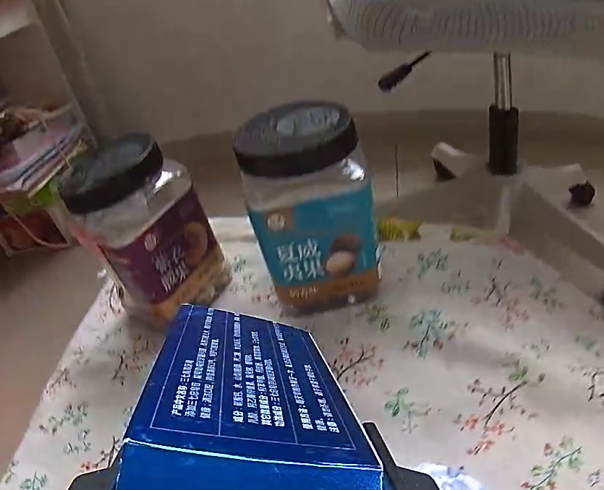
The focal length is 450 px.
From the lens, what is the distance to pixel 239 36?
111.2 centimetres

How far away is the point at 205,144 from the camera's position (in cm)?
133.1

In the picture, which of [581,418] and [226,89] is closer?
[581,418]

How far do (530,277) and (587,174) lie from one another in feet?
2.691

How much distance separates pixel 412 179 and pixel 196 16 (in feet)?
2.331

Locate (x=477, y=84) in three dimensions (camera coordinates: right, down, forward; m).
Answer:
(0.479, -0.454, 1.104)

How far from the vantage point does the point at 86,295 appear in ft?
3.172

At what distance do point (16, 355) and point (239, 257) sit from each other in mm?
719

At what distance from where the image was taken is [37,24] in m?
0.996

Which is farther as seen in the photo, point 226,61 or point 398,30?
point 226,61

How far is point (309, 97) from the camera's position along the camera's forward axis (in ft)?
3.961

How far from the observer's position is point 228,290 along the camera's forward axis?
440mm

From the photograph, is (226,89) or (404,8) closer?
(404,8)

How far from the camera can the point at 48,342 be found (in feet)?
2.820

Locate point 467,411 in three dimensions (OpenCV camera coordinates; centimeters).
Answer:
(12.2, 11.4, 28.8)

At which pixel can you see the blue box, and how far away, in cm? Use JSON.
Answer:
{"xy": [248, 489], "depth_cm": 8.1}

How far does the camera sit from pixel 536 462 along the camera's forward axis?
0.810 feet

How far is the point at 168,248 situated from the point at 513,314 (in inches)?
11.83
